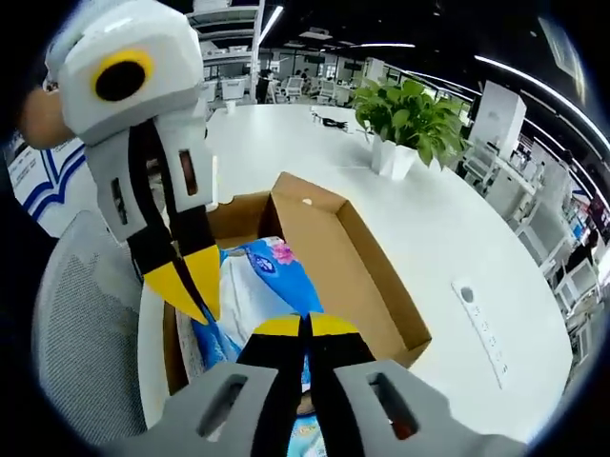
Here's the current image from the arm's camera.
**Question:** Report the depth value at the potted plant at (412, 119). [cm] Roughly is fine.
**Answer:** Maybe 45 centimetres.

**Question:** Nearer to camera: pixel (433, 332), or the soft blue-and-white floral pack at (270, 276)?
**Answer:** Looks like the soft blue-and-white floral pack at (270, 276).

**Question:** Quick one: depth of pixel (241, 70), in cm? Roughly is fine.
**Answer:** Depth: 394 centimetres.

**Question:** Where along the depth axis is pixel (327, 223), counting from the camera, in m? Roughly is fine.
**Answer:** About 0.36 metres.

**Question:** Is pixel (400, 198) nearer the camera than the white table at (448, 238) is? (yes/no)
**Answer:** no

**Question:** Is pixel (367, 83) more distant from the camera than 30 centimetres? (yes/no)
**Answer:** yes

